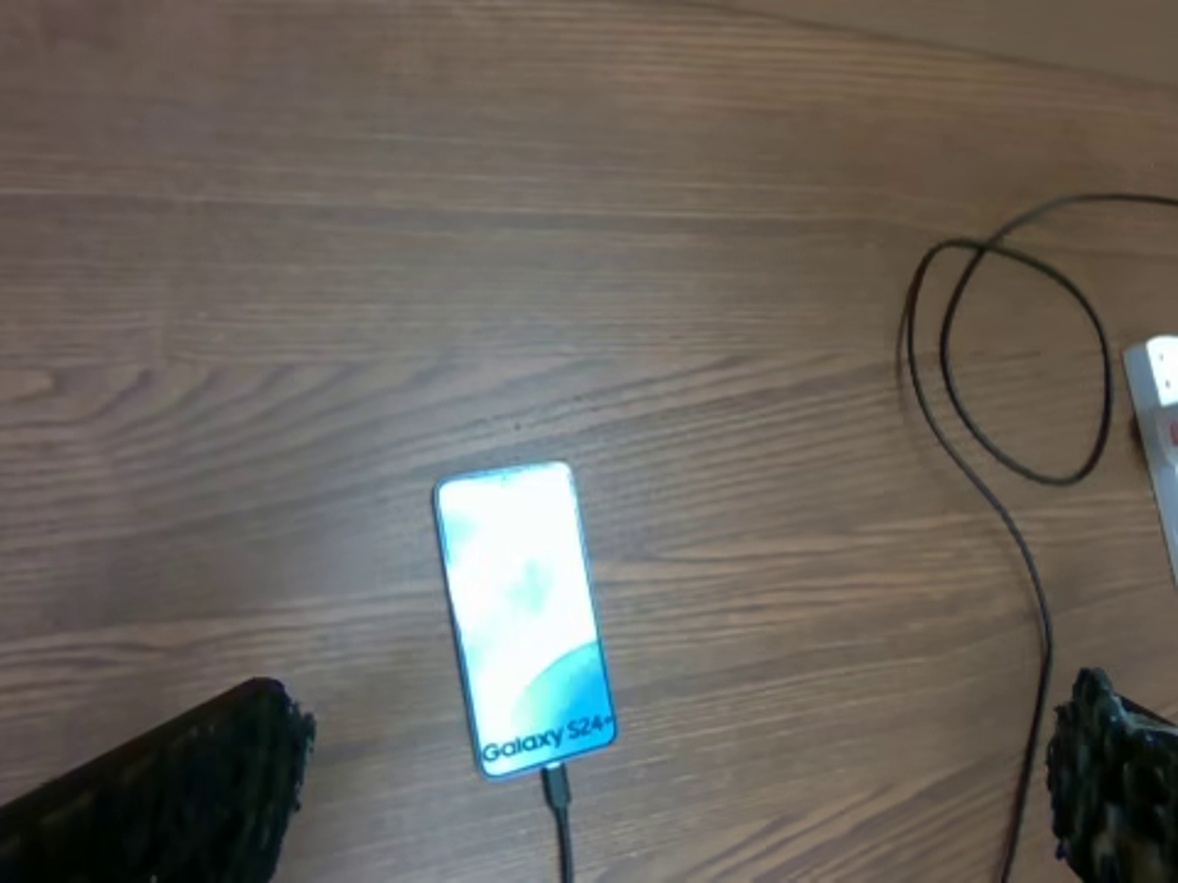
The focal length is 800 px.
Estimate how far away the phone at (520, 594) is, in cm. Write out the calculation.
Physical size ≈ 15.7 cm
Endpoints: (499, 469), (549, 761)
Size in pixels = √((549 - 499)² + (761 - 469)²) = 296 px
Distance from the camera = focal length × physical size / size in pixels = 800 × 15.7 / 296 = 42.4 cm
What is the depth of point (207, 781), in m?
0.078
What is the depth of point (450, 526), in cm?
42.1
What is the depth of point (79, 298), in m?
0.382
